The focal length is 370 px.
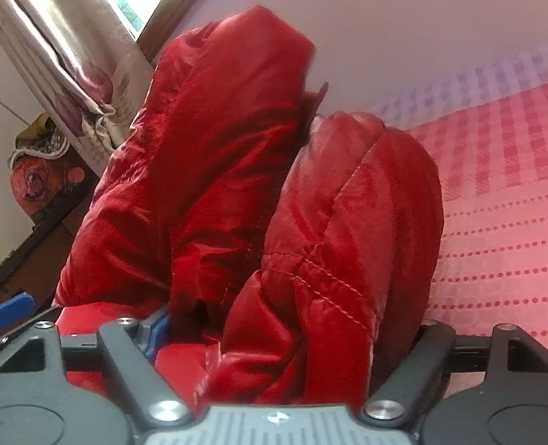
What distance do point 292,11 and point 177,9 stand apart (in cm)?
23.3

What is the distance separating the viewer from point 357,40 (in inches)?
18.08

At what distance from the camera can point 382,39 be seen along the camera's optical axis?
0.435 meters

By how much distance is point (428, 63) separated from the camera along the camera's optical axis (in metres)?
0.419

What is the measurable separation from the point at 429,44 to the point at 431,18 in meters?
0.037

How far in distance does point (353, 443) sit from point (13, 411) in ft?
0.202

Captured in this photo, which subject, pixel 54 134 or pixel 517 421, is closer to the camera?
pixel 517 421

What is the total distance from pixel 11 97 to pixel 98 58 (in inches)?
32.83

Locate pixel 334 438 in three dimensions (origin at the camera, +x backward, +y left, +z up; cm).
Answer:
(-5.3, -1.0, -3.6)

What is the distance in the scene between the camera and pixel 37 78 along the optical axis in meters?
0.736

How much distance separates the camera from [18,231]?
4.336ft

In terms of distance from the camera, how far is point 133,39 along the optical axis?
2.270ft

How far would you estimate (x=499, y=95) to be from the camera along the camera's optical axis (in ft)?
1.120

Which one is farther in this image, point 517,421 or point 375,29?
point 375,29

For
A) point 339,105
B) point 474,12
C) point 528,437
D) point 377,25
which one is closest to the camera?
point 528,437

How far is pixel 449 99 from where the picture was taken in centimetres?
41.2

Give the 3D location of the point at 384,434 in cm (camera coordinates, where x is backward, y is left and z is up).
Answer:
(-5.2, -1.8, -3.5)

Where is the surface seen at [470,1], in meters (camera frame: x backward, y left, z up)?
(-0.320, -0.221, 0.252)

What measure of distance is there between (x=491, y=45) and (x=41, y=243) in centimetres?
121.0

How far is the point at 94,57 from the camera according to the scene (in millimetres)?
714

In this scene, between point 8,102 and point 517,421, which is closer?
point 517,421

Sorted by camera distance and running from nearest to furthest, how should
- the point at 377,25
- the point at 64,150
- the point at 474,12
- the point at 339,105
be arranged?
the point at 474,12
the point at 377,25
the point at 339,105
the point at 64,150

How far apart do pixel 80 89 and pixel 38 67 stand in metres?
0.159
